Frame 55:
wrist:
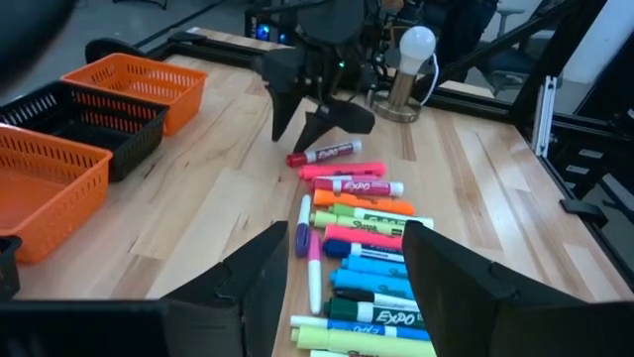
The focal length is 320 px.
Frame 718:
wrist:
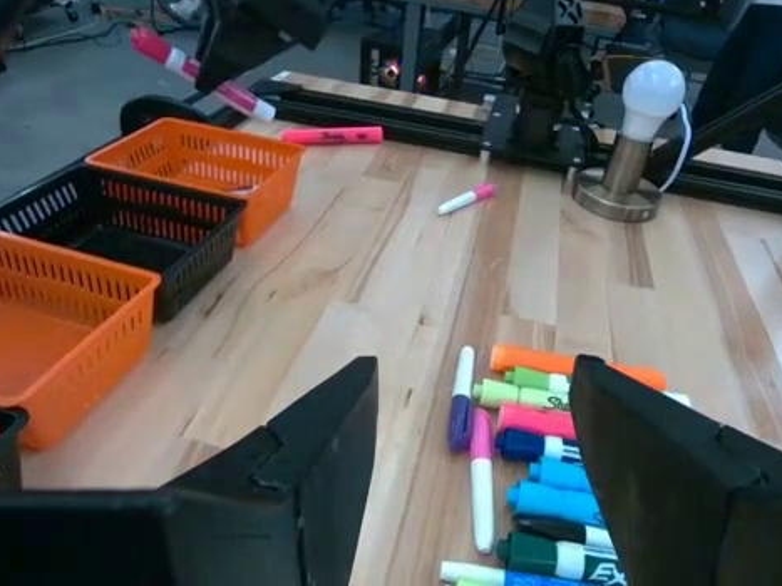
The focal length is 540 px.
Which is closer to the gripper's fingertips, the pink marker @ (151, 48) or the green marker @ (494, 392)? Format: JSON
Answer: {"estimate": "green marker"}
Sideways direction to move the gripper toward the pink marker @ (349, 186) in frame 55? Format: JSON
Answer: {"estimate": "right"}
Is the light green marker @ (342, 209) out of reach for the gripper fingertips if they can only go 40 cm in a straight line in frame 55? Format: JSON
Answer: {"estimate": false}
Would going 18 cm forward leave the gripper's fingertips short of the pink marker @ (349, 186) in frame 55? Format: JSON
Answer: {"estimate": true}
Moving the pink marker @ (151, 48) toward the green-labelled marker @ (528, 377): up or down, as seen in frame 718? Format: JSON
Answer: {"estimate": "down"}
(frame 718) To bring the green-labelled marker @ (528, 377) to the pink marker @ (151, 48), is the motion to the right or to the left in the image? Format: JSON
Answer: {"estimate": "left"}
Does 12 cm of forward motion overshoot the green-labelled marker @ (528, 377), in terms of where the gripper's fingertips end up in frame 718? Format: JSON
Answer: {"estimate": false}
